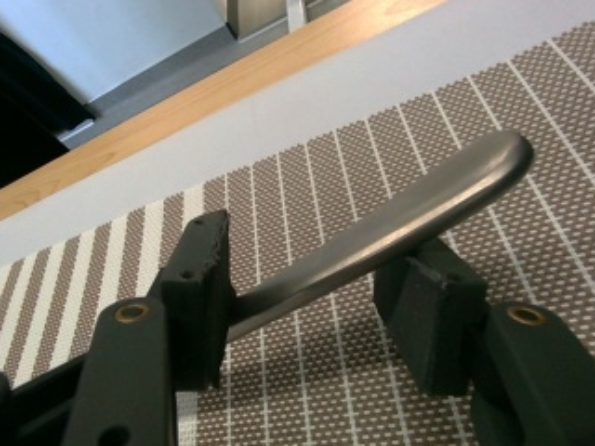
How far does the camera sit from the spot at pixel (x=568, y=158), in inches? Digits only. 4.7
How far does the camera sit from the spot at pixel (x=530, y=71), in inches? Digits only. 5.5
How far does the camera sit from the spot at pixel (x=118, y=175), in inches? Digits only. 8.6
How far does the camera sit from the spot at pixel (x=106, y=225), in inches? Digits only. 7.8
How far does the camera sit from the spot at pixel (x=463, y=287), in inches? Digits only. 2.8
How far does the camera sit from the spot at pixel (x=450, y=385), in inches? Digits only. 3.0
